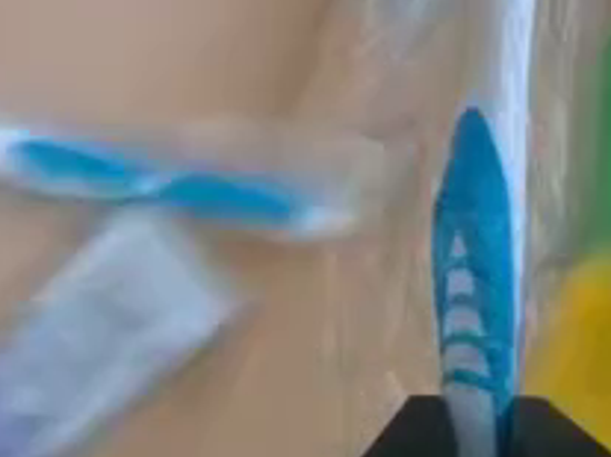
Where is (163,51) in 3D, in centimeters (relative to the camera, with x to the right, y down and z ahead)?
(-3.5, -4.5, 24.9)

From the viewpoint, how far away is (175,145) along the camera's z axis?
0.244 metres

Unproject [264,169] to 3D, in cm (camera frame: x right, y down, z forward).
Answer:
(-1.0, -1.5, 25.2)

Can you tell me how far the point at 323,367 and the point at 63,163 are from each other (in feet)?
0.264

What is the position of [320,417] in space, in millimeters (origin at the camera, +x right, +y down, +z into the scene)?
(4, 48, 241)

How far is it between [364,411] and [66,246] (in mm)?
85

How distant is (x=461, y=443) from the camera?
0.302 feet

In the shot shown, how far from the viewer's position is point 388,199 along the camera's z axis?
0.867 feet

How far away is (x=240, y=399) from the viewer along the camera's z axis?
0.770ft

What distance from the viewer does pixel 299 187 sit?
0.834ft

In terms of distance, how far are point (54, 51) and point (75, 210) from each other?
1.57 inches

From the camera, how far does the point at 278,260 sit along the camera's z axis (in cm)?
24.7

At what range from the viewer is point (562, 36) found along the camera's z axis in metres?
0.304

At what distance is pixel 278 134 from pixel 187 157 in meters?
0.026

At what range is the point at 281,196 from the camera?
25.1 centimetres

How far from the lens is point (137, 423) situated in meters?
0.224
